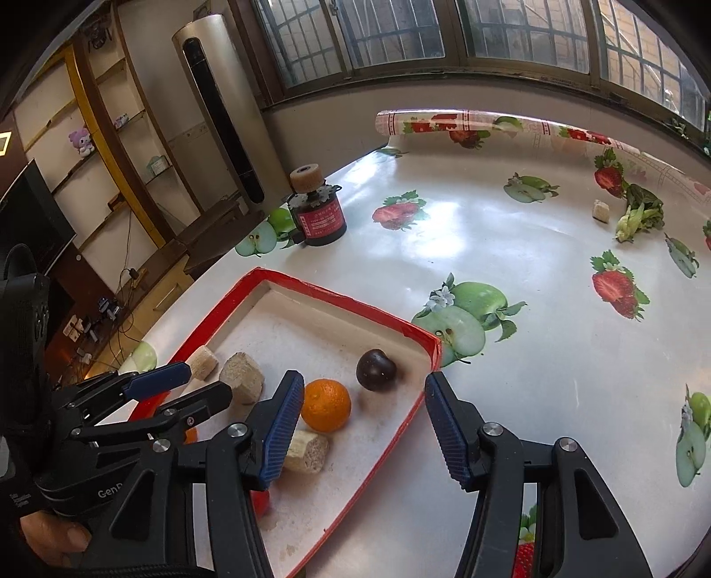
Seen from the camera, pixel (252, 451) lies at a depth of 71 millimeters.
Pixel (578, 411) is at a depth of 134 millimeters.
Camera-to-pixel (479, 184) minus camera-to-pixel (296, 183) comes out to 71 millimeters.
